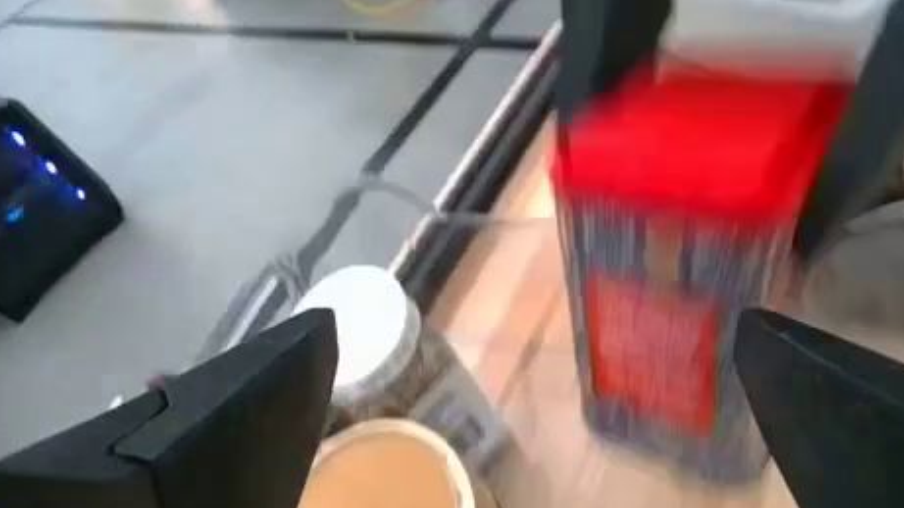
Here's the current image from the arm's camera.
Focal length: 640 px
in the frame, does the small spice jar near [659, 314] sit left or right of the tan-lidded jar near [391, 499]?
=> Right.
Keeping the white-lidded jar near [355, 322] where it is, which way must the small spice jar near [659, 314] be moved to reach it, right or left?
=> Left.
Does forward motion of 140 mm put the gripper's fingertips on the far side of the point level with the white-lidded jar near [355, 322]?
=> Yes.
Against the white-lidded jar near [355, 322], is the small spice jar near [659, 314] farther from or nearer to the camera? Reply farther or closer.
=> Closer.
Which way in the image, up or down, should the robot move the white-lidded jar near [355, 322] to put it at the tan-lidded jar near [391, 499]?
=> Down.
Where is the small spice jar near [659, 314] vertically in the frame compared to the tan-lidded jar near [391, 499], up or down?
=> Up.
